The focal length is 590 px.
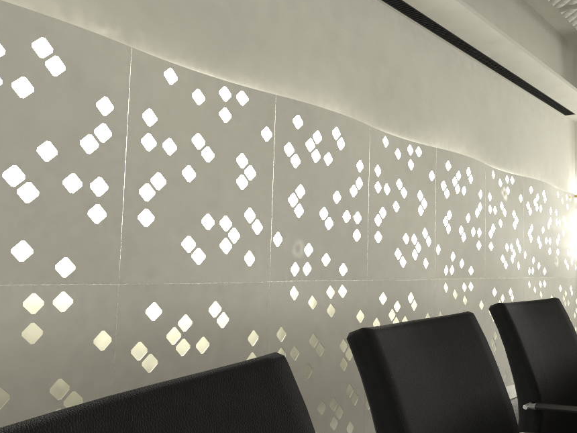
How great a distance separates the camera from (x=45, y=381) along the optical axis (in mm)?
1438

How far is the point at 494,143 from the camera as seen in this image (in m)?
3.68

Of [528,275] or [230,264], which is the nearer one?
[230,264]

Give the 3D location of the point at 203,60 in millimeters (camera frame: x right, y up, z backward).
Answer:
(-274, 505, -1908)

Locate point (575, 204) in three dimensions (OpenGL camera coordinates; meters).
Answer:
(2.25, 0.10, -4.72)

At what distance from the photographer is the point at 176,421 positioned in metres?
0.43

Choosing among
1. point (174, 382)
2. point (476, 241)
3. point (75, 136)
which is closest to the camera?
point (174, 382)

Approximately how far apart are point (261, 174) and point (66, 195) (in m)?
0.71

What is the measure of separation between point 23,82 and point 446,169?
2148 millimetres

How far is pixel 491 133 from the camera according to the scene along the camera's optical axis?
3.65m

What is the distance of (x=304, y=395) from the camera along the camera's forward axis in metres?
2.16

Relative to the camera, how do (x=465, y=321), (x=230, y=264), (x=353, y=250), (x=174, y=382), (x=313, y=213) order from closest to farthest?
(x=174, y=382) → (x=465, y=321) → (x=230, y=264) → (x=313, y=213) → (x=353, y=250)

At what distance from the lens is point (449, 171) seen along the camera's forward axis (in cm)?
306

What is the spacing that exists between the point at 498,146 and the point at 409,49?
3.78ft

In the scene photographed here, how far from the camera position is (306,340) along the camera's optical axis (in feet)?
7.18

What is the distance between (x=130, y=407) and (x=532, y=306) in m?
1.39

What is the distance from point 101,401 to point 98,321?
1.23 meters

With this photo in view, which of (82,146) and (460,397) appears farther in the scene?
(82,146)

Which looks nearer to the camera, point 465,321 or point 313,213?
point 465,321

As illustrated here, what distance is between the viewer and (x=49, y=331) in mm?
1453

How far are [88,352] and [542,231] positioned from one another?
3.63 m

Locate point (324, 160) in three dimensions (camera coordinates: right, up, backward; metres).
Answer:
(0.14, 0.21, -2.27)

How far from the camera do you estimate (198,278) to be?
1.77m
